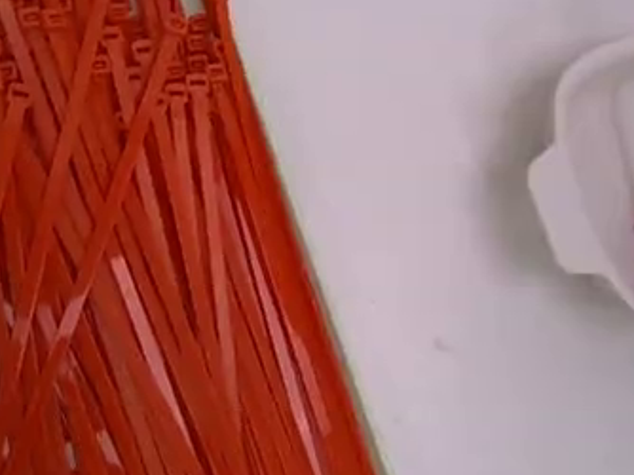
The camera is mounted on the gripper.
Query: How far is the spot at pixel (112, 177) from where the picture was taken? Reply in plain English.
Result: Close to 29.7 cm.
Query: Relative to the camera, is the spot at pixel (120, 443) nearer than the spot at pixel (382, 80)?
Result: yes
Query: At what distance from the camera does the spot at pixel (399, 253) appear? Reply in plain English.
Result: I'd say 35.4 cm.
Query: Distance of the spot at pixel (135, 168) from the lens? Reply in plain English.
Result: Estimated at 30.2 cm.
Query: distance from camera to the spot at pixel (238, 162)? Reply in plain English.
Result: Depth: 32.0 cm.
